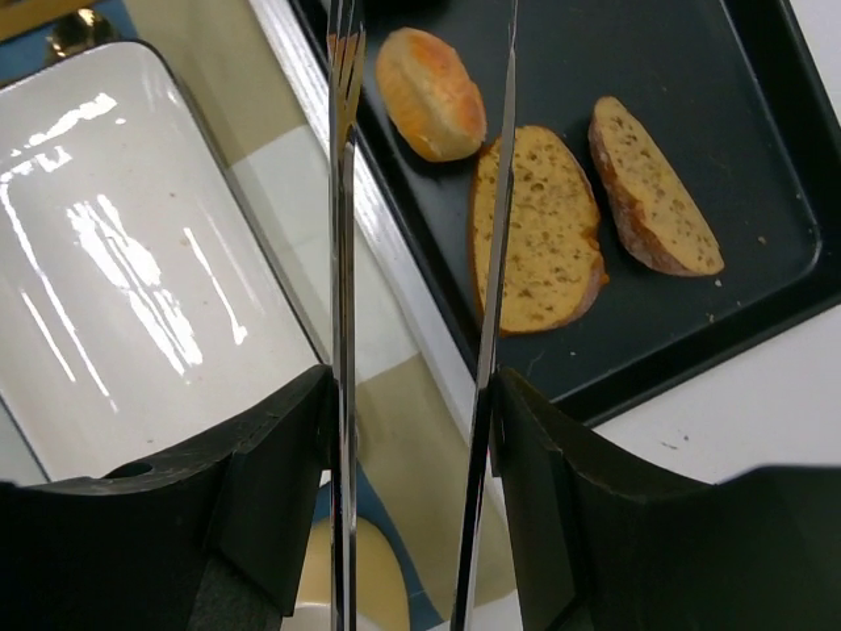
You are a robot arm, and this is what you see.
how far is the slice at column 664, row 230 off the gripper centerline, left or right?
For the slice at column 664, row 230: 4.7 inches to the right.
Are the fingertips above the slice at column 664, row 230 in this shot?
No.
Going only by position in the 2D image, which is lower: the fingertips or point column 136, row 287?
In the 2D image, the fingertips appear lower than point column 136, row 287.
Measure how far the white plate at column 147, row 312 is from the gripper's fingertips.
About 7.8 inches straight-line.
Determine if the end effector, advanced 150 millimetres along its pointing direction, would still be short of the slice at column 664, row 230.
no
